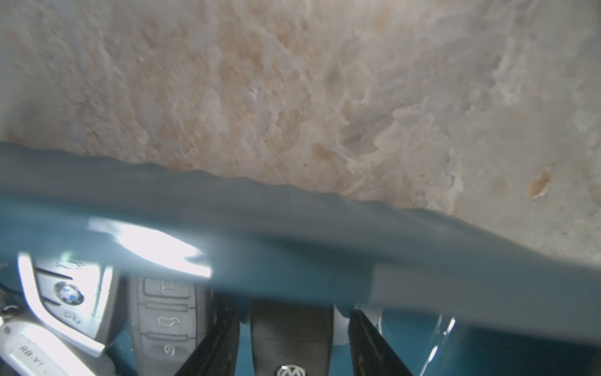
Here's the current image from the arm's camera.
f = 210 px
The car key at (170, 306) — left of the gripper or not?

yes

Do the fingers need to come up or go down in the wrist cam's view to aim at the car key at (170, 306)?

up

